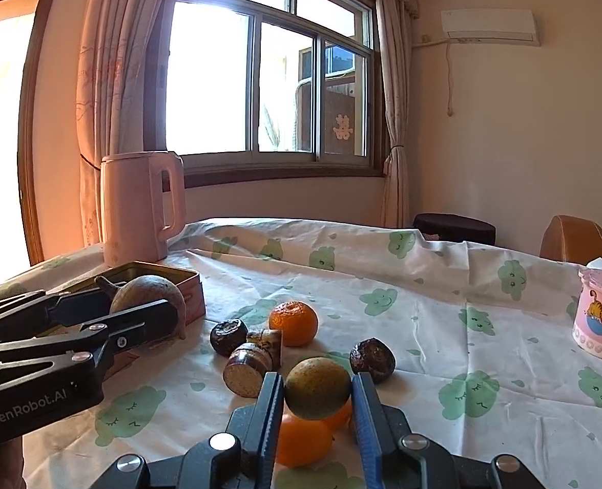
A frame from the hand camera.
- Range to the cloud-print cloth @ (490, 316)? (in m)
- I'd say 0.331 metres.
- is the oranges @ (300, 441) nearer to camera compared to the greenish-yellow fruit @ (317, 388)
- No
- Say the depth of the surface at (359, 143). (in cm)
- I'd estimate 235.1 centimetres.
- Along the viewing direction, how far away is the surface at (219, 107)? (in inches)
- The depth is 58.8 inches.
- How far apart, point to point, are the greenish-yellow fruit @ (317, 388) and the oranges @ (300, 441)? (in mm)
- About 61 millimetres, straight-line.
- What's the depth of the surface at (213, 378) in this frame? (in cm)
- 23.4 centimetres, roughly.
